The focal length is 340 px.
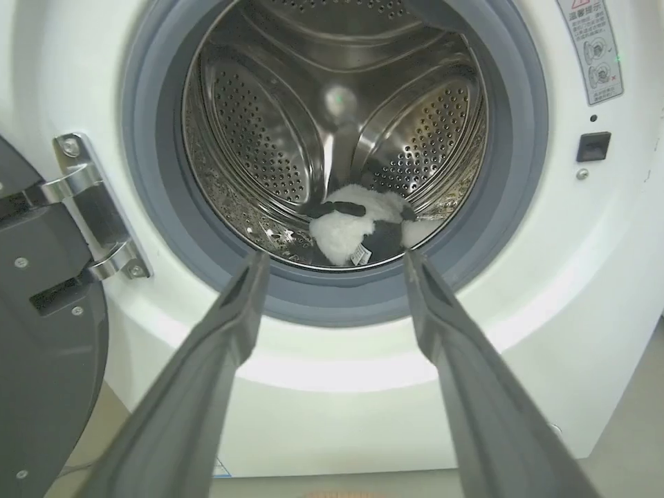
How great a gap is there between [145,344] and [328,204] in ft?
1.040

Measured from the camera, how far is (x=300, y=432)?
1.480ft

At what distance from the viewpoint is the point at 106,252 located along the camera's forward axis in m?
0.320

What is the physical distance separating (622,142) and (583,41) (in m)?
0.086

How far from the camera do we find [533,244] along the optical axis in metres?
0.302

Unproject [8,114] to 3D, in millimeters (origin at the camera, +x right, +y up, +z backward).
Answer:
(-242, 101, -246)

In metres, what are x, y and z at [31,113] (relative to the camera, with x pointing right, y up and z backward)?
(-0.231, 0.105, -0.254)

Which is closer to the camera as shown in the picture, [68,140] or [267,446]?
[68,140]

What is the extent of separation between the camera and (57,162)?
0.279 metres

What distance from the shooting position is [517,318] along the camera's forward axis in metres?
0.338

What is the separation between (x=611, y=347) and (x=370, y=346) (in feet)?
0.834

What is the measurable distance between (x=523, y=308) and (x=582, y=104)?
19.5 cm

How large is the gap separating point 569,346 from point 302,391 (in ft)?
0.968

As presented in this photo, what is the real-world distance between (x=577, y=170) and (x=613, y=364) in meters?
0.237

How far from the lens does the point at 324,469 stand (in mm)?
507

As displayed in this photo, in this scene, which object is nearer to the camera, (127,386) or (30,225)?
(30,225)

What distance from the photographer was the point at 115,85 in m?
0.253

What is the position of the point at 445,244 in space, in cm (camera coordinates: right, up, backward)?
(11.8, 0.4, -34.8)

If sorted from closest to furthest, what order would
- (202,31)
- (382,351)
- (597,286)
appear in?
1. (202,31)
2. (597,286)
3. (382,351)

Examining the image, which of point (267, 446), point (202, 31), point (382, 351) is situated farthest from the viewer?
point (267, 446)

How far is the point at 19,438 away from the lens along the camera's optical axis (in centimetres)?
28.0

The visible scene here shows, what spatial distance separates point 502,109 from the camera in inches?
9.91

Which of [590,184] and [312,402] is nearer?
[590,184]
